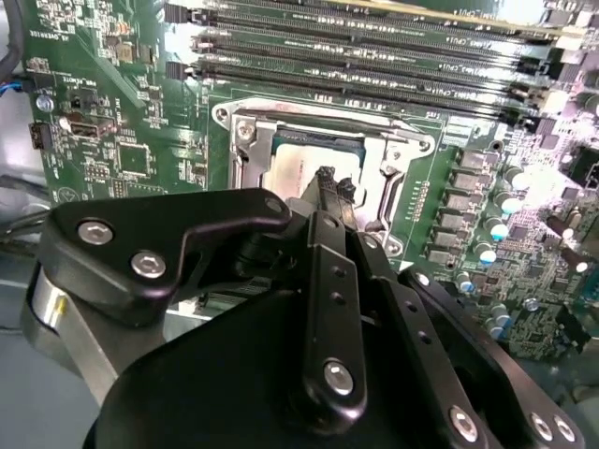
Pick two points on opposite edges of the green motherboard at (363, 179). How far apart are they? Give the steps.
Physical span: about 26.6 cm
Edges: (47, 179), (592, 179)
Span in pixels = 592 - 47 = 545 px
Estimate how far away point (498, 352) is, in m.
0.10
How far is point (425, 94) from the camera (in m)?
0.16
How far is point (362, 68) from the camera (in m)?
0.15
